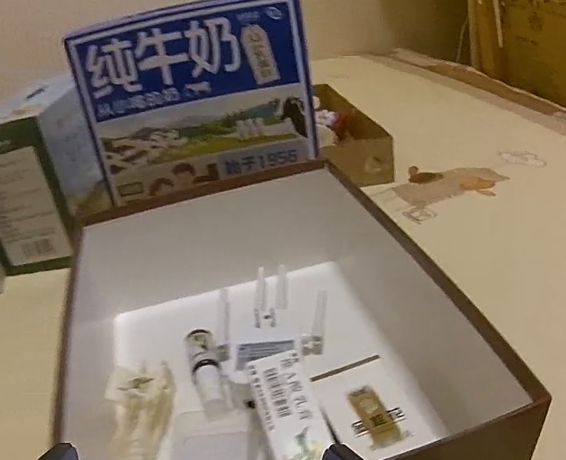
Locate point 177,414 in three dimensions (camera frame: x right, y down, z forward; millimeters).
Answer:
(-82, 145, 396)

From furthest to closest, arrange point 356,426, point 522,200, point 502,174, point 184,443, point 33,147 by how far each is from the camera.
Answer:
point 502,174 > point 522,200 > point 33,147 > point 184,443 > point 356,426

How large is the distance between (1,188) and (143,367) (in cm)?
30.3

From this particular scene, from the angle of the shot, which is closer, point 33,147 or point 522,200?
point 33,147

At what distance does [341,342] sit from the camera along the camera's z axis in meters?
0.453

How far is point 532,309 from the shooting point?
0.470 m

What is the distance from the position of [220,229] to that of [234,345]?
0.451 ft

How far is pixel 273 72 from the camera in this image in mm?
508

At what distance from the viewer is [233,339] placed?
16.59 inches

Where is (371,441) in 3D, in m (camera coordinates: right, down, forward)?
(0.058, 0.129, 0.312)

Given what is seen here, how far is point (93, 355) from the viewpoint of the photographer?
0.381 meters

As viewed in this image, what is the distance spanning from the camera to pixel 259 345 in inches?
16.18

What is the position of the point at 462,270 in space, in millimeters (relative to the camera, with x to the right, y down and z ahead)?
(188, 36, 534)

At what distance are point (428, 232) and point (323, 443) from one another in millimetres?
352

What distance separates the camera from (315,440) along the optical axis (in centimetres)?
31.4

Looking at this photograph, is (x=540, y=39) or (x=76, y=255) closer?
(x=76, y=255)

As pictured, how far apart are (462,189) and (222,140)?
343 millimetres

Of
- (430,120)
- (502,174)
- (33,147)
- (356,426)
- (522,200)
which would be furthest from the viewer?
(430,120)

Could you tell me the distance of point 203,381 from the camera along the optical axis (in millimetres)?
403

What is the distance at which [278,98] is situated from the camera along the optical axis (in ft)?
1.711

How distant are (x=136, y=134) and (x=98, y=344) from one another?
0.215m

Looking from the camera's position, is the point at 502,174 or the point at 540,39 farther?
the point at 540,39

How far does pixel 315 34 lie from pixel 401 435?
1.236 meters
